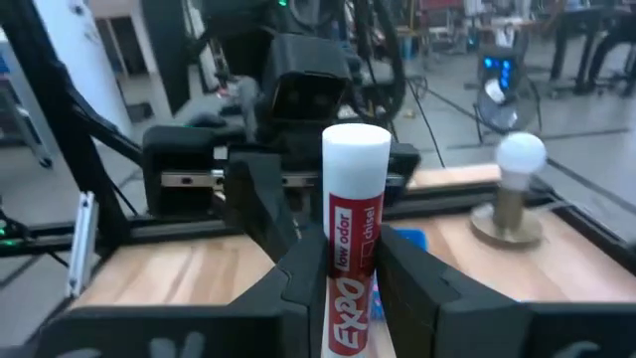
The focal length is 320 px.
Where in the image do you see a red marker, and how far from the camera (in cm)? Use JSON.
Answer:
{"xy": [354, 248], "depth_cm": 9.3}

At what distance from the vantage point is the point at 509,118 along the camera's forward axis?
2.948 metres

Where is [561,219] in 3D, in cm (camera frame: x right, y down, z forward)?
(37.6, 6.0, 49.4)

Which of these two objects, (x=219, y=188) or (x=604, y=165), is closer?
(x=219, y=188)

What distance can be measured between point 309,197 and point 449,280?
0.529 feet

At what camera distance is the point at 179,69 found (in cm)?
337.4

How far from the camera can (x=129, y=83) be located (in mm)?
4527

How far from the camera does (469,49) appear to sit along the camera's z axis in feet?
14.111

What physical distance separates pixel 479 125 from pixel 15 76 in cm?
454.9

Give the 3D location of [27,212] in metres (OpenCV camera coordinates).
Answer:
(-2.113, 0.229, 2.307)

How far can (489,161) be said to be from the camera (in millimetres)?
2573

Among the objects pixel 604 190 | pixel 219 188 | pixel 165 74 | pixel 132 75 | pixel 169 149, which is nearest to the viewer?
pixel 169 149

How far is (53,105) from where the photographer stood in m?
0.432

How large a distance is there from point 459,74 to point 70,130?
455.6 cm

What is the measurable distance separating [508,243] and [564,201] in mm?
147

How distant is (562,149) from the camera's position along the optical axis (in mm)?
2611

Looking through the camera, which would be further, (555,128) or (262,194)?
(555,128)

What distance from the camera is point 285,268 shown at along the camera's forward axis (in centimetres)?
7.3
